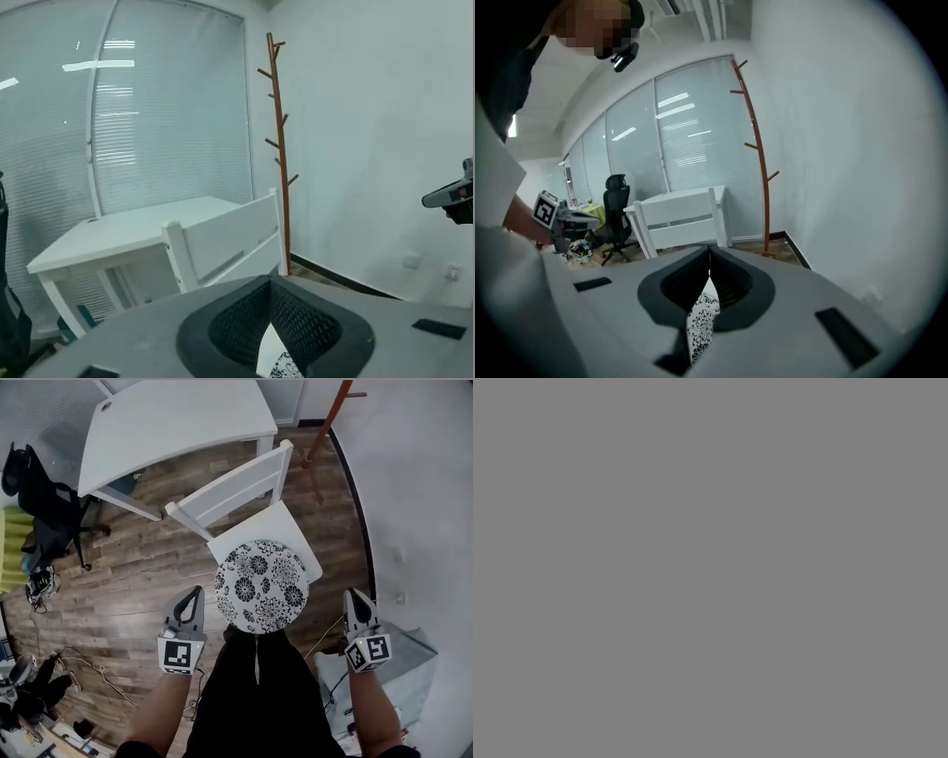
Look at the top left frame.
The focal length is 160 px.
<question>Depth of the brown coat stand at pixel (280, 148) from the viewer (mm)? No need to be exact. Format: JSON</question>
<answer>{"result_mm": 803}</answer>
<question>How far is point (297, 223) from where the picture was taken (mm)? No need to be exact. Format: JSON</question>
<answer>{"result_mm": 1246}</answer>
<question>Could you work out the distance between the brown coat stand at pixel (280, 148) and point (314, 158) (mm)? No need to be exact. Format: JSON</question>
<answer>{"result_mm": 392}</answer>
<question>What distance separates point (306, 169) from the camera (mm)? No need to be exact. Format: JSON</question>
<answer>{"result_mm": 1102}</answer>
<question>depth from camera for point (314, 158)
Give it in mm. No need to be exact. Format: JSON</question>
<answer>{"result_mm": 1035}</answer>
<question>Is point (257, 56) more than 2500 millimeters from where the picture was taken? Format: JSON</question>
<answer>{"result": false}</answer>
